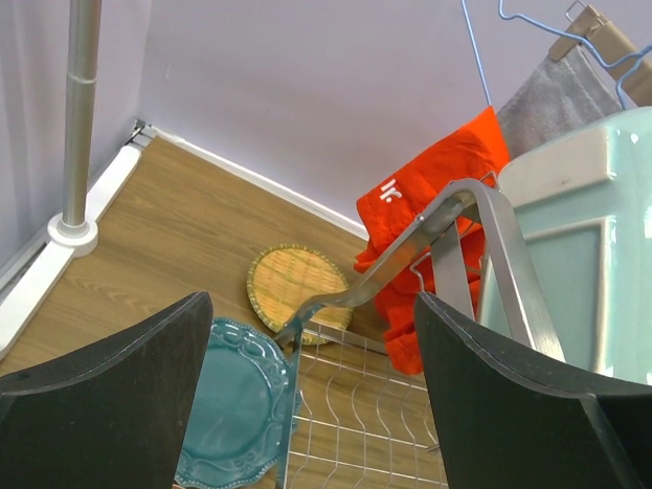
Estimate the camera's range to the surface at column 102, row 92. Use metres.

~0.58 m

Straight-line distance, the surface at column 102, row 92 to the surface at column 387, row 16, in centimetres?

~42 cm

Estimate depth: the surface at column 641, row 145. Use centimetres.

~22 cm

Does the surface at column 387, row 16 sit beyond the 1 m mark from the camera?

no

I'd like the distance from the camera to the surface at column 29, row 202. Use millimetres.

~521 mm

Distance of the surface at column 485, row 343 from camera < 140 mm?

yes

